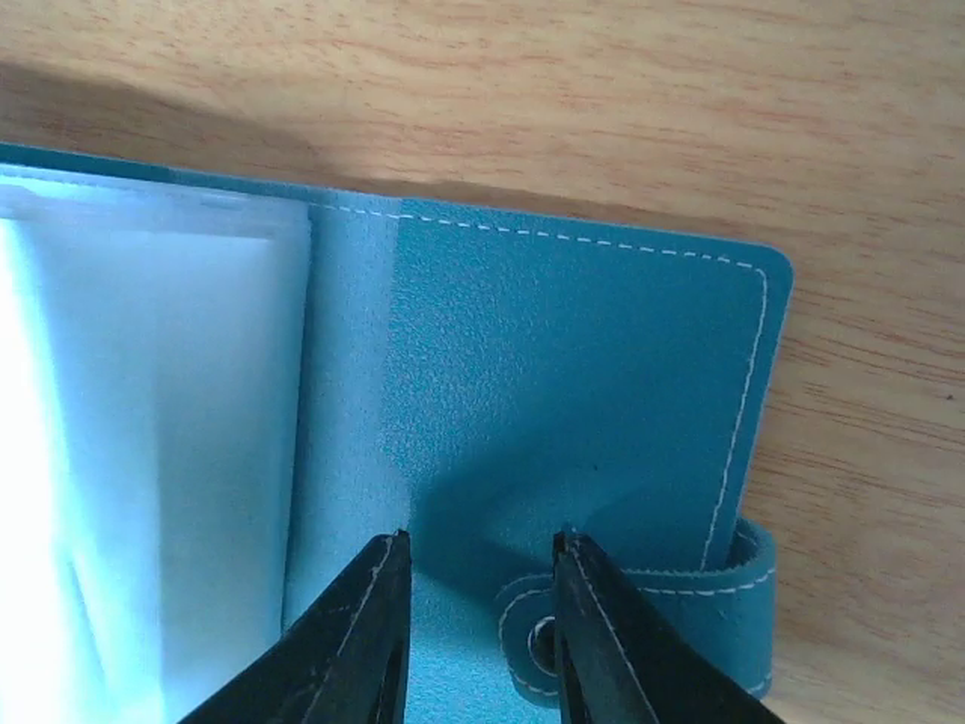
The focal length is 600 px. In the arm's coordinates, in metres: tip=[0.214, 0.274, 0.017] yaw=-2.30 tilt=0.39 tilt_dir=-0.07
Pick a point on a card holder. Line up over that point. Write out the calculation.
Card holder: pixel (510, 376)
Where the gripper would land: (488, 555)
Error right in the picture ≈ 0.003 m
Error up in the picture ≈ 0.031 m
Picture right, in the arm's axes = (cos(yaw), sin(yaw)) = (cos(-2.30), sin(-2.30)) = (-0.666, -0.746)
Picture up, in the arm's axes = (-sin(yaw), cos(yaw)) = (0.746, -0.666)
Move = error right × picture right + error up × picture up = 0.003 × (-0.666, -0.746) + 0.031 × (0.746, -0.666) = (0.021, -0.023) m
Target = tip + move = (0.214, 0.274) + (0.021, -0.023) = (0.235, 0.251) m
Distance to move = √(0.021² + (-0.023)²) = 0.031 m
Lined up before moving (within 0.02 m)? 0.031 ≥ 0.02, so no
